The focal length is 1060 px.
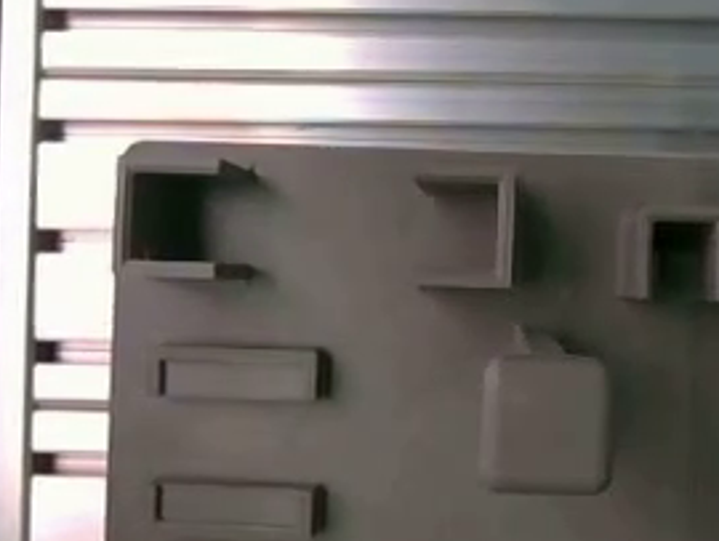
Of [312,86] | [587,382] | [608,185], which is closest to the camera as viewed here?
[587,382]

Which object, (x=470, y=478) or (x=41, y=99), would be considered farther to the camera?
(x=41, y=99)

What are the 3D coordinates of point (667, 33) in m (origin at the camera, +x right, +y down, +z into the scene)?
(0.110, -0.085, 0.366)

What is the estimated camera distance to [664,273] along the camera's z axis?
1.153ft

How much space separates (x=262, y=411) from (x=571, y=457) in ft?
0.56

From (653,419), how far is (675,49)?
0.433ft

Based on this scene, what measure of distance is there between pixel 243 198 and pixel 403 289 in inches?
2.57

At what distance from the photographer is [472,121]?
0.38 meters

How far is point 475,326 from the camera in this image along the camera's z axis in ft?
1.21

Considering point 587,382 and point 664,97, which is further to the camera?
point 664,97

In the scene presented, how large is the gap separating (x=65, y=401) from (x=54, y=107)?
0.349ft

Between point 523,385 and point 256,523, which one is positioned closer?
point 523,385

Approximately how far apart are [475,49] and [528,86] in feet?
0.08

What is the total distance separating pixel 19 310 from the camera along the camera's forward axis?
15.82 inches

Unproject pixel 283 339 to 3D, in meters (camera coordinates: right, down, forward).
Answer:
(-0.025, 0.024, 0.379)

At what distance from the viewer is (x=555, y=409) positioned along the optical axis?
0.23 m

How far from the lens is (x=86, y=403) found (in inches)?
15.78

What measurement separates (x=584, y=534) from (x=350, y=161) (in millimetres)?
155

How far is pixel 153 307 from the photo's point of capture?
1.271 ft

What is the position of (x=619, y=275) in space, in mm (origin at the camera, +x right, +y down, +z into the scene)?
(89, 2, 355)

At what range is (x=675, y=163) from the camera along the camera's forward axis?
360 millimetres

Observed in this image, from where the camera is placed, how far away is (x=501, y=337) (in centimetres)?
36.7

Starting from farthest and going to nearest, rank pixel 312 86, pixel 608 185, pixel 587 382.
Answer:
pixel 312 86
pixel 608 185
pixel 587 382
